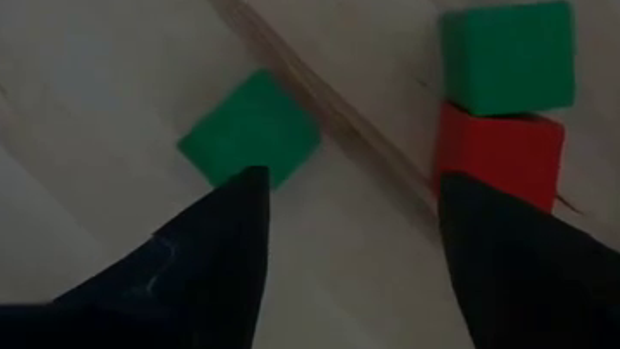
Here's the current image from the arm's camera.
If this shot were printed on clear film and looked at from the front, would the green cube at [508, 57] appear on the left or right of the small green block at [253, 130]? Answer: right
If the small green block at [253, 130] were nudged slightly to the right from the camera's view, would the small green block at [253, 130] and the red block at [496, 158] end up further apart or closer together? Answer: closer together
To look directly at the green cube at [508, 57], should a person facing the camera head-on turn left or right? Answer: left
